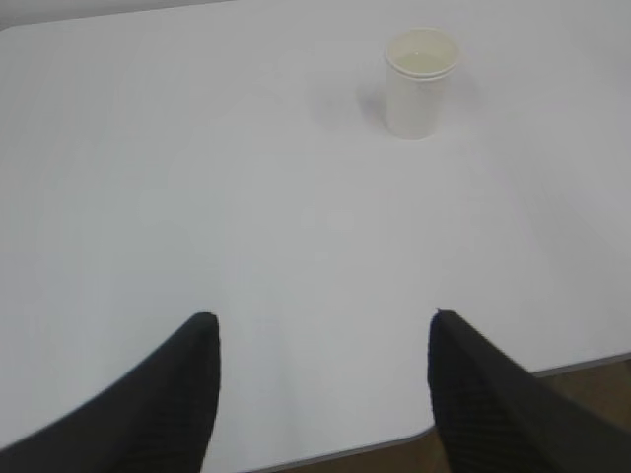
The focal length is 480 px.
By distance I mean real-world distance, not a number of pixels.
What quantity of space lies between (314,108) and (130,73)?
0.228 metres

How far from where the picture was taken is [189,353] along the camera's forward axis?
0.318ft

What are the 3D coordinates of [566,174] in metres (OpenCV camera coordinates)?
(0.234, -0.043, 0.456)

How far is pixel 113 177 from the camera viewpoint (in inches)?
18.67

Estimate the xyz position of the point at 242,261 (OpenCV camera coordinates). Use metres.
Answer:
(-0.062, 0.035, 0.410)

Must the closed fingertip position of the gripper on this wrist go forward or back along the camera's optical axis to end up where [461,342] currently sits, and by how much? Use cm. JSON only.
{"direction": "back", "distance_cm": 2.1}

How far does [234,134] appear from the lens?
507 mm

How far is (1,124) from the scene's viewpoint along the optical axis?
527mm

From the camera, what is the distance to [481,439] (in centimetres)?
8.7

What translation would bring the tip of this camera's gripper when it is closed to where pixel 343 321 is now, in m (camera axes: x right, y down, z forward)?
(0.019, 0.042, 0.252)

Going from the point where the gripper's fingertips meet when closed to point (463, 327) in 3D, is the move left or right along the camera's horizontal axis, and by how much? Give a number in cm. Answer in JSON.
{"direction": "right", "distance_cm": 3.0}

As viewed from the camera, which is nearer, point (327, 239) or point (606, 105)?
point (327, 239)

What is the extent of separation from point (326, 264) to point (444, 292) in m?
0.097

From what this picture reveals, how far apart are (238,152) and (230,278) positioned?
0.486 feet

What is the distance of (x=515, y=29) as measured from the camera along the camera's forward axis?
23.89 inches

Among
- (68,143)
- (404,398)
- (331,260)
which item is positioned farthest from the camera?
(68,143)

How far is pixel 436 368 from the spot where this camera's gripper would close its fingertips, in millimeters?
26

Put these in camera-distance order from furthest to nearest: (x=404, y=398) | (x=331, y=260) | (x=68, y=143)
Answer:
(x=68, y=143) > (x=331, y=260) > (x=404, y=398)

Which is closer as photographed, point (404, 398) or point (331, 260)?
point (404, 398)

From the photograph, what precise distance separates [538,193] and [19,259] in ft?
1.511

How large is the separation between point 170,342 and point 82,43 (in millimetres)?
631

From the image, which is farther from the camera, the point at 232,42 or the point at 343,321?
the point at 232,42

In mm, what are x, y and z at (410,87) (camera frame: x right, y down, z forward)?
(87, -122, 444)

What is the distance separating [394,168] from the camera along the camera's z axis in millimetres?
470

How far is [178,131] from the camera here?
1.680ft

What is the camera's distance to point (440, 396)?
4.32 inches

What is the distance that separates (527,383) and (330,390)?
0.272 m
